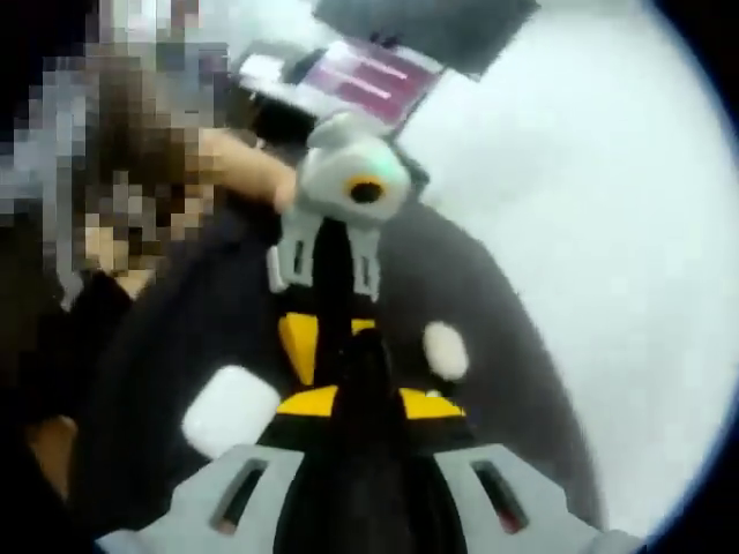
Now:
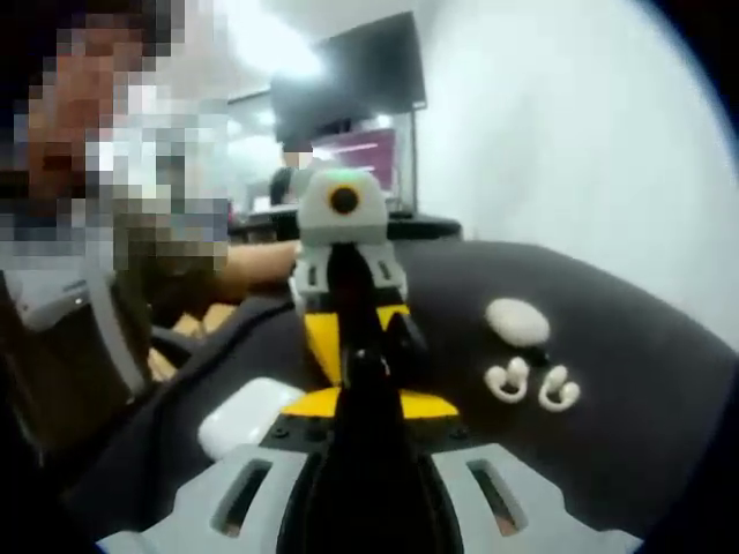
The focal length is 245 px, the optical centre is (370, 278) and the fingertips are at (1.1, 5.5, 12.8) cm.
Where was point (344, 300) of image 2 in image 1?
[324, 297]
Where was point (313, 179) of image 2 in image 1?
[346, 152]
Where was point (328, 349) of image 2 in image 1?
[305, 356]
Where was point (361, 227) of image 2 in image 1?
[364, 216]
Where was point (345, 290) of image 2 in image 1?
[327, 283]
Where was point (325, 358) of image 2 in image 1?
[300, 363]
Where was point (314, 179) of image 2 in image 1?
[347, 154]
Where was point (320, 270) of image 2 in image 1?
[307, 252]
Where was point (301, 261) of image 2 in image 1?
[290, 229]
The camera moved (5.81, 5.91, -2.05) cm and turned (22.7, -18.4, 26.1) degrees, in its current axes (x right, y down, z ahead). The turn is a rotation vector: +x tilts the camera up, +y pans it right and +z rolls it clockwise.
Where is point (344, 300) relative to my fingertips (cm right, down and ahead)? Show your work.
Same point in image 1: (324, 297)
Lens distortion: small
Corrected for the turn = (324, 297) rotated by (-22.7, 18.4, -26.1) degrees = (440, 403)
Parallax in y = 403 − 300 = 103 px
Pixels from centre = 403 − 278 = 125 px
Depth = (focal length × move down − pixels from centre × move ahead) / parallax = (245 × 5.91 − 125 × (-2.05)) / 103 = (1447.95 − (-256.25)) / 103 = 1704.2 / 103 = 16.5 cm
Right of the camera = (x − centre x) × depth / focal length = (344 − 370) × 16.5 / 245 = -1.8 cm
Down from the camera = (y − centre y) × depth / focal length = (300 − 278) × 16.5 / 245 = 1.5 cm
From the fingertips = (right, down, depth) − fingertips = (-1.8, 1.5, 16.5) − (1.1, 5.5, 12.8) = (-2.9, -4.0, 3.7) cm
Is that point where the fingertips would close? no
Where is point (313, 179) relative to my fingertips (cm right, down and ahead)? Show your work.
Same point in image 1: (346, 152)
Lens distortion: small
Corrected for the turn = (346, 152) rotated by (-22.7, 18.4, -26.1) degrees = (395, 260)
Parallax in x = 395 − 313 = 82 px
Pixels from centre = 395 − 370 = 25 px
Depth = (focal length × move right − pixels from centre × move ahead) / parallax = (245 × 5.81 − 25 × (-2.05)) / 82 = (1423.45 − (-51.25)) / 82 = 1474.7 / 82 = 18.0 cm
Right of the camera ≈ -4.6 cm
Down from the camera ≈ -7.8 cm
From the fingertips = (right, down, depth) − fingertips = (-4.6, -7.8, 18.0) − (1.1, 5.5, 12.8) = (-5.7, -13.3, 5.2) cm
Is that point where the fingertips would close? no
